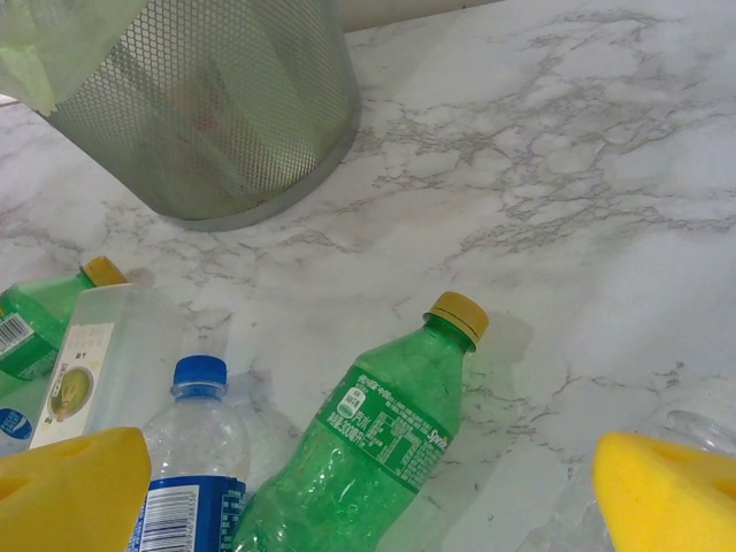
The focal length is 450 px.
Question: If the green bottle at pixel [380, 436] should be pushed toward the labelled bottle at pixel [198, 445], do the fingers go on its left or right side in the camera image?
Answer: right

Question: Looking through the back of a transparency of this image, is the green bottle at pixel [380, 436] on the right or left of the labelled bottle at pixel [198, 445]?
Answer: left

